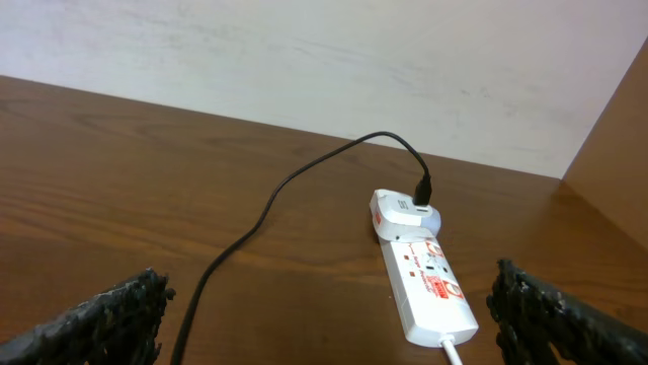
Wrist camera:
Operator: my fingertips and the white adapter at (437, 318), less than 520 mm apart? (Y/N)
Robot: Y
